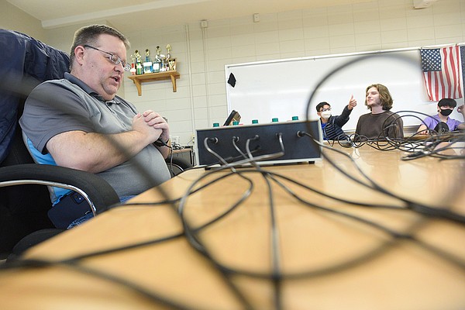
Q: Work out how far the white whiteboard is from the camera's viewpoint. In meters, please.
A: 4.25
